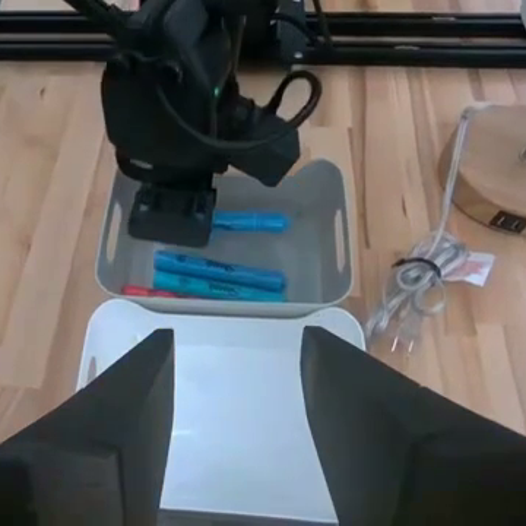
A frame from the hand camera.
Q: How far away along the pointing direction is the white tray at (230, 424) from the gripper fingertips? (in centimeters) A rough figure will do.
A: Roughly 21 cm.
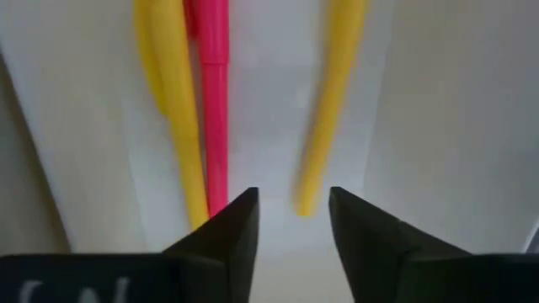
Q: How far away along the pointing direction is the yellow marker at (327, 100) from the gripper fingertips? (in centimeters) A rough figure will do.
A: Roughly 3 cm.
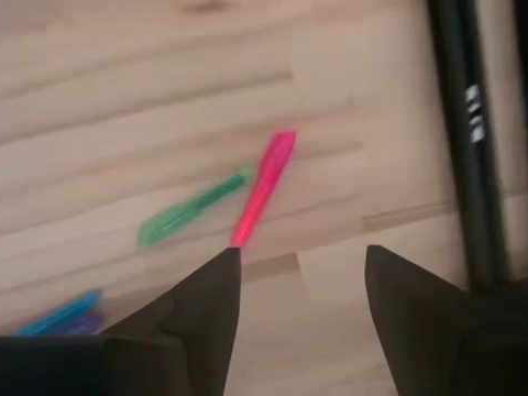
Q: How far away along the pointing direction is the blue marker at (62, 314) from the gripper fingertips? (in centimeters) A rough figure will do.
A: Roughly 11 cm.
